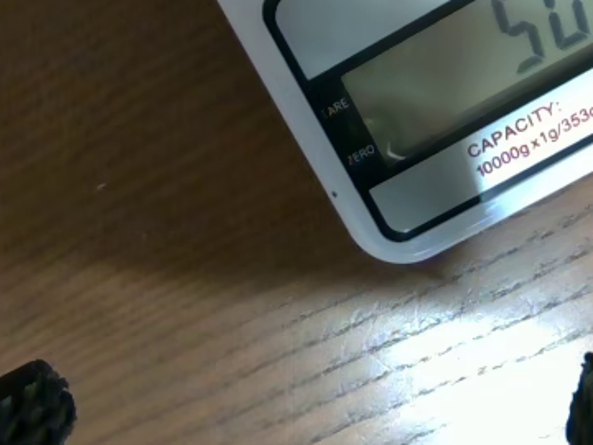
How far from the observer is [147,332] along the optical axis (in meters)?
0.137

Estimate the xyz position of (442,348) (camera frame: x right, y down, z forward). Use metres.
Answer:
(0.037, 0.032, 0.134)

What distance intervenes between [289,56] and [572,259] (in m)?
0.085

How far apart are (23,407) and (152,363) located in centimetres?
5.1

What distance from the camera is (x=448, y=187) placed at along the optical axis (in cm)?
10.8

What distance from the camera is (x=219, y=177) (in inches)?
5.03

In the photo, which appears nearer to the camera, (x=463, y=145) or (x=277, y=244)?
(x=463, y=145)

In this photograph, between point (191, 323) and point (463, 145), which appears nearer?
point (463, 145)

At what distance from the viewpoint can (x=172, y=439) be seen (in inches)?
5.66

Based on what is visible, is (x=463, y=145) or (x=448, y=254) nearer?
(x=463, y=145)

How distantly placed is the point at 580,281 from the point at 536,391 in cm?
3.1

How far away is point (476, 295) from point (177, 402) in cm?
8.2

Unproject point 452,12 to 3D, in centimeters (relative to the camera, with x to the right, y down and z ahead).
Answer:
(2.9, -3.9, 9.8)

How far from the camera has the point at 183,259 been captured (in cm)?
13.3

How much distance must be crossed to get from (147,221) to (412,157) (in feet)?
0.215

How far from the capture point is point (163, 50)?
12.2 centimetres

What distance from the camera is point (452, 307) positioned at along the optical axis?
13.2 cm

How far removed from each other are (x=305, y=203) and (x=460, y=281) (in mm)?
43

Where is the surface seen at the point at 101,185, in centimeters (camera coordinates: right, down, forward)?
(-4.6, -0.9, 13.0)

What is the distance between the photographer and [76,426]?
0.473 ft

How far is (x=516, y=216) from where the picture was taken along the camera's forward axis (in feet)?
0.414
